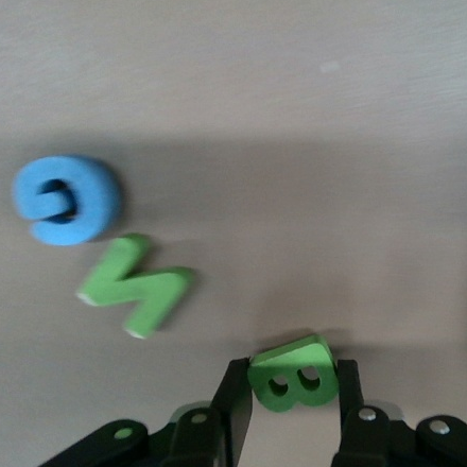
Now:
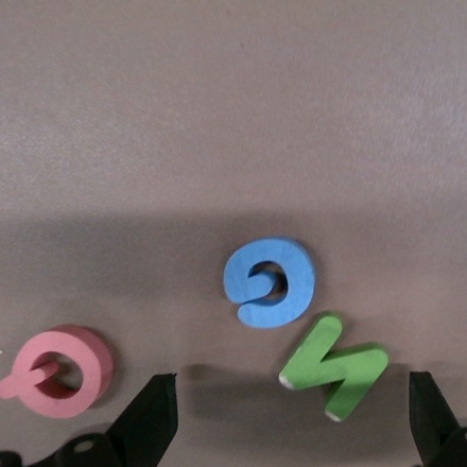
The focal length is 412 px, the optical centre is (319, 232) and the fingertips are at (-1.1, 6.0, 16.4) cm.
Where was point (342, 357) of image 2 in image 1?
[138, 278]
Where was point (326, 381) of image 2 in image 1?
[124, 300]
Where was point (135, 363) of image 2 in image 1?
out of view
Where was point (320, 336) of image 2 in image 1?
[114, 257]
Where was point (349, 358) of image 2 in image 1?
[145, 279]
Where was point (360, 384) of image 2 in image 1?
[157, 306]
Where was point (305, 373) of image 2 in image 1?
[102, 290]
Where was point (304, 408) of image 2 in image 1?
[111, 324]
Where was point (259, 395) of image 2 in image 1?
[62, 308]
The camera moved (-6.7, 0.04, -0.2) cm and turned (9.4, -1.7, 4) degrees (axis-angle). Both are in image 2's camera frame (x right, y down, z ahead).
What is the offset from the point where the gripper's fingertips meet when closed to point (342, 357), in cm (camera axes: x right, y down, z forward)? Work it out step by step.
In image 1: (138, 278)
Lens distortion: small
Corrected for the turn = (138, 278) rotated by (-9.4, 1.7, -4) degrees = (152, 360)
Shift in x = 152 - 342 = -190 px
Pixels from centre = 152 - 319 = -167 px
Depth = (focal length · move right - pixels from centre · move ahead) / shift = (412 · (-6.7) - (-167) · (-0.2)) / (-190) = (-2760.4 - 33.4) / (-190) = -2793.8 / (-190) = 14.7 cm
Right of the camera = (x - centre x) · depth / focal length = (342 - 319) · 14.7 / 412 = 0.8 cm
Down from the camera = (y - centre y) · depth / focal length = (357 - 232) · 14.7 / 412 = 4.5 cm
From the fingertips = (right, down, depth) - fingertips = (0.8, 4.5, 14.7) - (-1.1, 6.0, 16.4) = (1.9, -1.5, -1.7) cm
Between the fingers? maybe
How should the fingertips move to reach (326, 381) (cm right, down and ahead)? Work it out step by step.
In image 1: (124, 300)
Lens distortion: small
Corrected for the turn = (124, 300) rotated by (-9.4, 1.7, -4) degrees = (138, 384)
Shift in x = 138 - 326 = -188 px
Pixels from centre = 138 - 319 = -181 px
Depth = (focal length · move right - pixels from centre · move ahead) / shift = (412 · (-6.7) - (-181) · (-0.2)) / (-188) = (-2760.4 - 36.2) / (-188) = -2796.6 / (-188) = 14.9 cm
Right of the camera = (x - centre x) · depth / focal length = (326 - 319) · 14.9 / 412 = 0.3 cm
Down from the camera = (y - centre y) · depth / focal length = (381 - 232) · 14.9 / 412 = 5.4 cm
From the fingertips = (right, down, depth) - fingertips = (0.3, 5.4, 14.9) - (-1.1, 6.0, 16.4) = (1.4, -0.6, -1.5) cm
Between the fingers? yes
